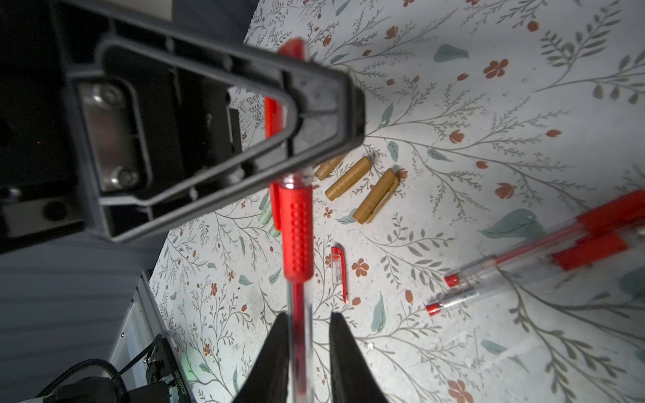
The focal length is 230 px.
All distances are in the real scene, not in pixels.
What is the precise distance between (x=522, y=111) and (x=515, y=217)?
7.7 centimetres

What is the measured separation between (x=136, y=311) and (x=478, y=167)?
67.7 centimetres

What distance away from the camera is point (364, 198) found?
23.6cm

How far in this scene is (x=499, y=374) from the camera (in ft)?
0.477

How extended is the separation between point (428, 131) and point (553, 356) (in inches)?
6.65

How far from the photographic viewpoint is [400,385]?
6.92 inches

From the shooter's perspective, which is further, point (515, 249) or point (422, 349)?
point (422, 349)

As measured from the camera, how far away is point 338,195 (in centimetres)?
24.8

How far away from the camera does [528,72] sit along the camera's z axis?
176 millimetres

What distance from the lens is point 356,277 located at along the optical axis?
219 mm

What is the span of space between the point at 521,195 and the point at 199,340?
42.5 cm

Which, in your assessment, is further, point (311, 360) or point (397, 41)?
point (397, 41)

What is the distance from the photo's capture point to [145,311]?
48.3 cm

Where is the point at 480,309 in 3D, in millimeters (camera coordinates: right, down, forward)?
(119, 73, 159)

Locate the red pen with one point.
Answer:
(297, 227)

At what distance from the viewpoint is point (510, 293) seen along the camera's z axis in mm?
152

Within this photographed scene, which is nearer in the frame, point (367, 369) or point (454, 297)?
point (367, 369)

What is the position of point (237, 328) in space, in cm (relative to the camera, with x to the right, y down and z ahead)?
(-10.1, 16.3, 30.1)
